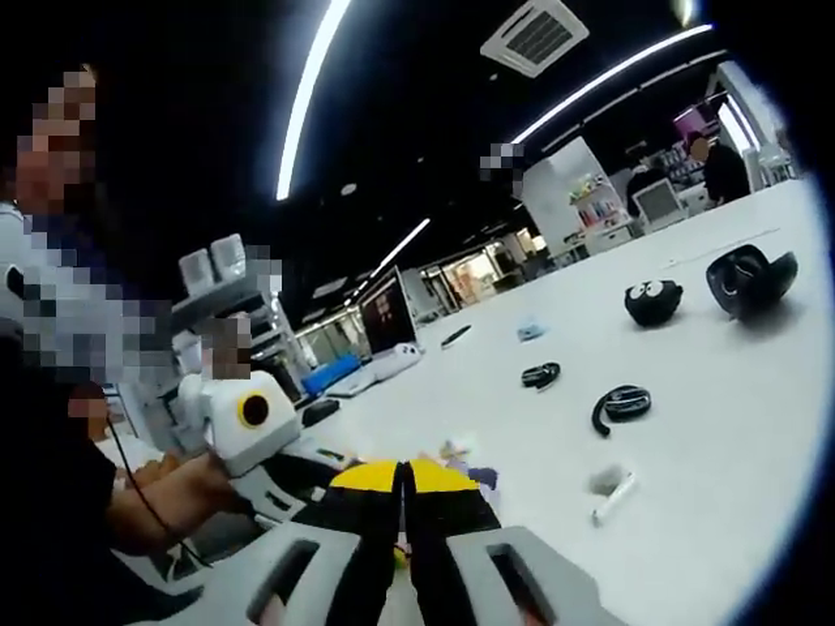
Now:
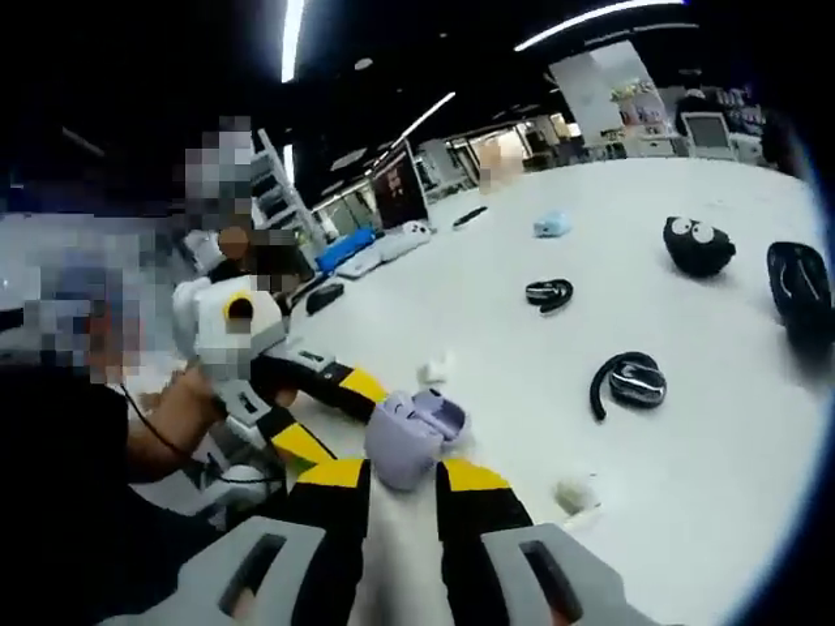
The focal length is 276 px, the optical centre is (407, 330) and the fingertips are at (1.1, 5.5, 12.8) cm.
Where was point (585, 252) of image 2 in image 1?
[564, 341]
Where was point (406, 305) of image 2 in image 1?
[412, 409]
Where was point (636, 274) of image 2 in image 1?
[608, 343]
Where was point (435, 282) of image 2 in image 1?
[435, 389]
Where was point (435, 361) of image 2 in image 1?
[455, 438]
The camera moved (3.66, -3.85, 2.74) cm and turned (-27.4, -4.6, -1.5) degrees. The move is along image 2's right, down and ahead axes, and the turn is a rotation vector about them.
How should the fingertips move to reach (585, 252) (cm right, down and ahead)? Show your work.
Match in image 1: (564, 341)
Lens distortion: too large to triangulate
Depth ~ 23.7 cm
Right of the camera ~ 18.6 cm
Down from the camera ~ -8.2 cm
Offset = (right, down, depth) - fingertips = (18.6, -8.2, 23.7) - (1.1, 5.5, 12.8) = (17.5, -13.7, 10.9) cm
If I closed now, would that point be between the fingertips? no
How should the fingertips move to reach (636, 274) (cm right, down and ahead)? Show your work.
Match in image 1: (608, 343)
Lens distortion: too large to triangulate
Depth ~ 16.6 cm
Right of the camera ~ 18.9 cm
Down from the camera ~ -4.6 cm
Offset = (right, down, depth) - fingertips = (18.9, -4.6, 16.6) - (1.1, 5.5, 12.8) = (17.8, -10.1, 3.8) cm
If I closed now, would that point be between the fingertips? no
